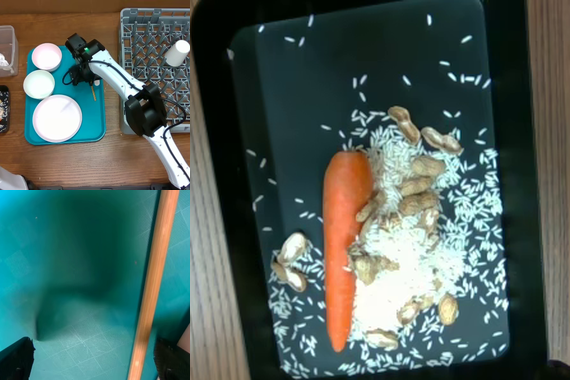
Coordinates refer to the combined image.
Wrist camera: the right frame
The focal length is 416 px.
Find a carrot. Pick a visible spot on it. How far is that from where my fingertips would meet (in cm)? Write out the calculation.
Where the fingertips would meet: at (334, 377), depth ≈ 9.5 cm
Carrot: at (342, 249), depth ≈ 26.3 cm
Forward = object depth - fingertip depth = 26.3 - 9.5 = 16.8 cm
Right of the fingertips ≈ 0.3 cm
Down from the fingertips ≈ -2.2 cm
Straight-line distance = √(forward² + right² + down²) = √(16.8² + 0.3² + (-2.2)²) = 16.9 cm
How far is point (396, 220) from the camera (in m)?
0.261
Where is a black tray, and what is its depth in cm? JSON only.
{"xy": [235, 192], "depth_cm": 28.0}
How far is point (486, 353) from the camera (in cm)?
29.4
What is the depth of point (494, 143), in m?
0.271
